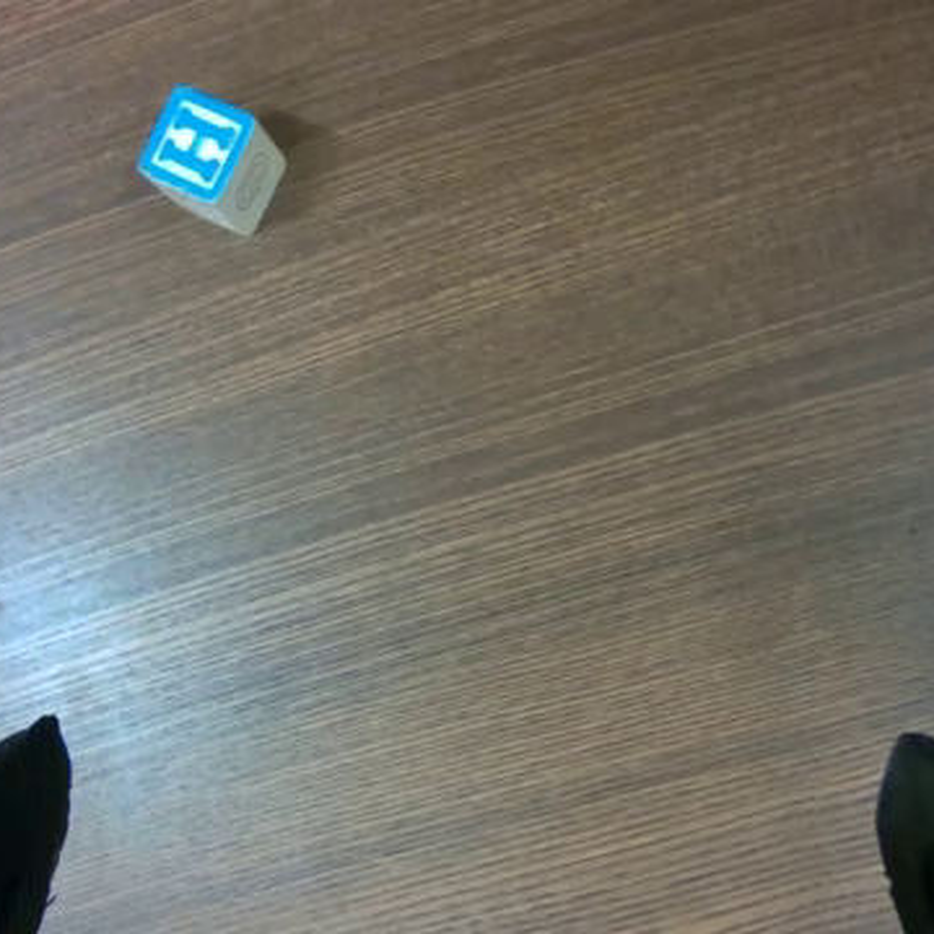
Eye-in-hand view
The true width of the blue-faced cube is 41 mm.
